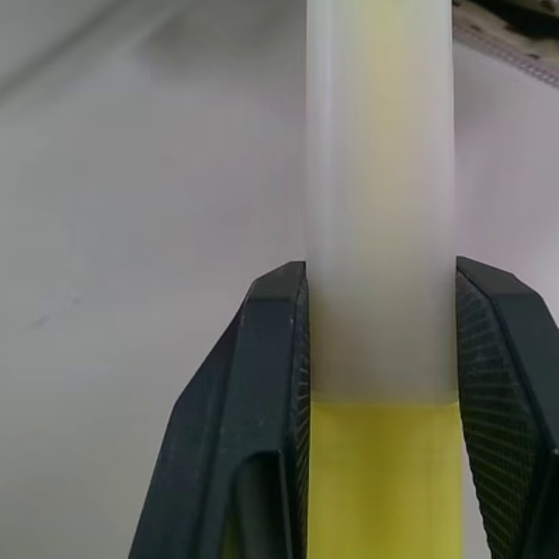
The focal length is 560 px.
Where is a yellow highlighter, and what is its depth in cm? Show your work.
Position in the image: (384, 468)
Endpoints: (308, 248), (453, 247)
Apparent span = sqrt((453 - 308)**2 + (248 - 247)**2) = 145 px
Actual span ~ 2.3 cm
Depth = focal length * actual span / apparent span = 560 * 2.3 / 145 = 8.9 cm
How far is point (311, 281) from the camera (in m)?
0.09
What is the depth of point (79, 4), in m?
0.20
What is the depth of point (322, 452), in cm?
8.6
